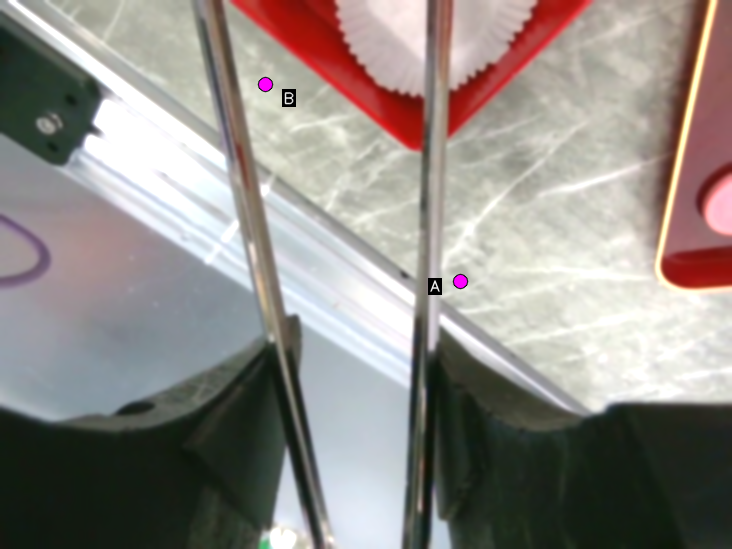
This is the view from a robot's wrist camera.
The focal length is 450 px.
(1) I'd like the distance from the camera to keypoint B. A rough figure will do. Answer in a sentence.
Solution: The camera is 10 inches from keypoint B.
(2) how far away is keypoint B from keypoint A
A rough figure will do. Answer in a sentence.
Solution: My estimate is 7 inches.
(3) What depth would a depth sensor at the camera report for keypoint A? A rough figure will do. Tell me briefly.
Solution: Roughly 13 inches from the viewpoint.
